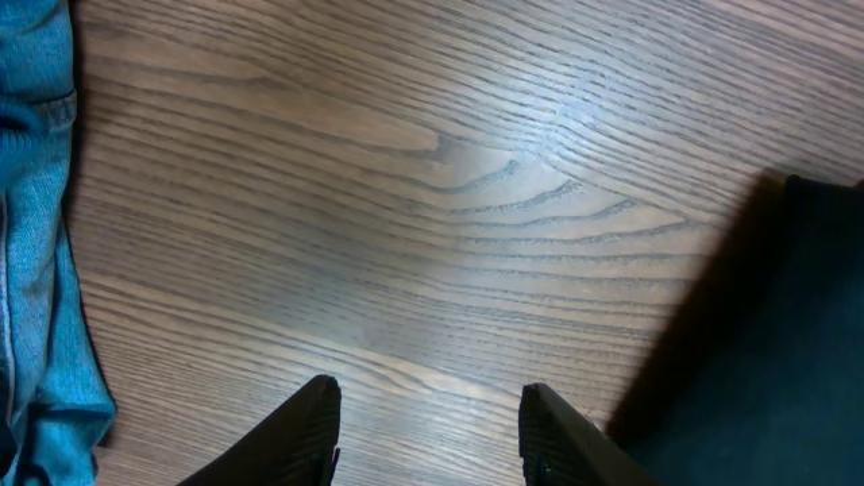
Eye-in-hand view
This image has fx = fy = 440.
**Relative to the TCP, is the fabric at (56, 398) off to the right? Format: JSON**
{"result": false}

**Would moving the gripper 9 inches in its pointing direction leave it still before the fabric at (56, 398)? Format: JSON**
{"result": false}

